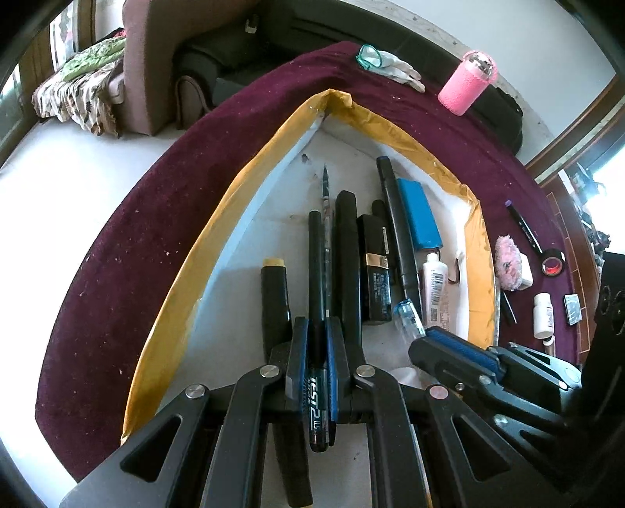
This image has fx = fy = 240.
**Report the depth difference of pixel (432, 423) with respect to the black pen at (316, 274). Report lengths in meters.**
about -0.082 metres

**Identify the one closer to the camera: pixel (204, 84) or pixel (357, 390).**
pixel (357, 390)

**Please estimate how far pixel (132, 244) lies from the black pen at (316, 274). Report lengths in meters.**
about 0.114 metres

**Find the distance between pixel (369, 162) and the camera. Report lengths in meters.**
about 0.203 metres

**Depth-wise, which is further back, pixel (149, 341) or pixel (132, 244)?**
pixel (132, 244)

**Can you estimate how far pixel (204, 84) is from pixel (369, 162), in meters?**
about 1.098 metres

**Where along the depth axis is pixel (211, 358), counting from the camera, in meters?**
about 0.109 metres

